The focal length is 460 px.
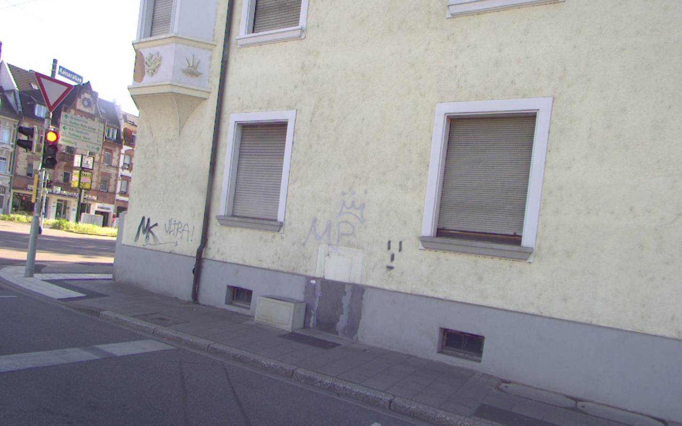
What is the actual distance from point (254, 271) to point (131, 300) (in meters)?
2.37

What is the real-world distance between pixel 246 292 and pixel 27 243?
15365mm

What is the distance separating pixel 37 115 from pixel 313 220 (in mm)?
66583

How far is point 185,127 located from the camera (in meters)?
9.47

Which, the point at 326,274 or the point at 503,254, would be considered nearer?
the point at 503,254

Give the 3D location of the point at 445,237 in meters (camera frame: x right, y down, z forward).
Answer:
(1.53, 0.36, 6.95)

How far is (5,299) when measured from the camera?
7355 millimetres

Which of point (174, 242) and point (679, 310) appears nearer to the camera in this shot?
point (679, 310)

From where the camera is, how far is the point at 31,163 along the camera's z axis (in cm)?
5439

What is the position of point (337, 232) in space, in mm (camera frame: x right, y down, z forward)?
(-66, 306, 7594)

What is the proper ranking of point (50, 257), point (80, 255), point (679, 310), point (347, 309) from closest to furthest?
point (679, 310), point (347, 309), point (50, 257), point (80, 255)

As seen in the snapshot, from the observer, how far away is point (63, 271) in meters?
11.1

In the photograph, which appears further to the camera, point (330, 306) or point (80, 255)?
point (80, 255)

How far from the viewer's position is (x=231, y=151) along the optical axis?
8.86 m

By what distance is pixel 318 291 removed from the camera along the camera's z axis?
297 inches

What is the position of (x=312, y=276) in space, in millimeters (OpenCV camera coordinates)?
(-486, 1028, 7724)

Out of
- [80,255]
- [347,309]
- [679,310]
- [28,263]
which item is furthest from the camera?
[80,255]

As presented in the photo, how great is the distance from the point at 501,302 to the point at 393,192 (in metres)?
2.18

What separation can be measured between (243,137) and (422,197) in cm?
383

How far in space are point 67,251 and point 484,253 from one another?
55.9 feet

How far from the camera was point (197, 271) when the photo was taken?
8.69 m

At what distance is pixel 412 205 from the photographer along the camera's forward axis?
23.2 feet

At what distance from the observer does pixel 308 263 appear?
780 centimetres
